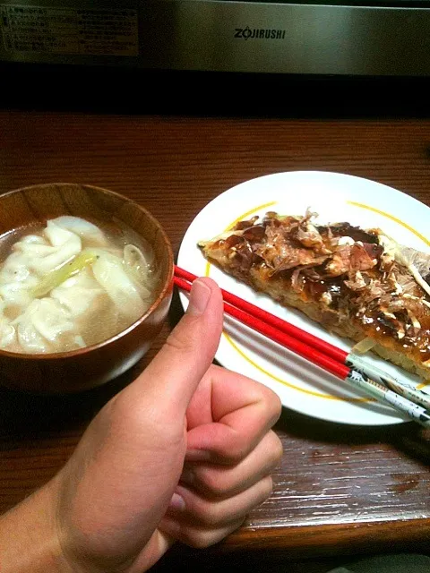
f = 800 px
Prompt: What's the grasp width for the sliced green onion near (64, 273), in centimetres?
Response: 1.0 centimeters

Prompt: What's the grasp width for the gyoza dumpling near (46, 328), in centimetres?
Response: 3.6 centimeters

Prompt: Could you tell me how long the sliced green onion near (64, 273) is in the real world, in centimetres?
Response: 5.3 centimeters

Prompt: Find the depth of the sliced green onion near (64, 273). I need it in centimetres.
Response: 56.1 centimeters

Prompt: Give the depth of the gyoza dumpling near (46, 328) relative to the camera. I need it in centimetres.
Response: 52.4 centimeters

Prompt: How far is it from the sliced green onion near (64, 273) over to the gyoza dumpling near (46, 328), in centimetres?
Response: 5.2 centimeters

